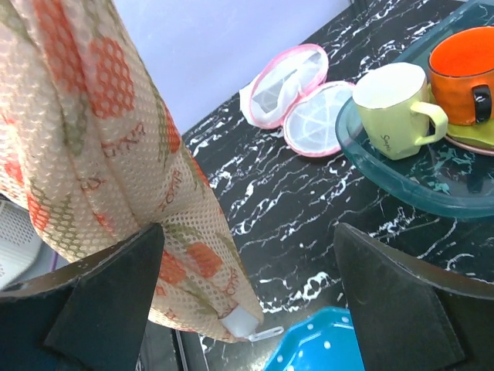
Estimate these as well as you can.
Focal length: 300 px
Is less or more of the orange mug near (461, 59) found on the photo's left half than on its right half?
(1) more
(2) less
2
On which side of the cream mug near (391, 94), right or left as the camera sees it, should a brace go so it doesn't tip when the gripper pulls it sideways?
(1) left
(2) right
1
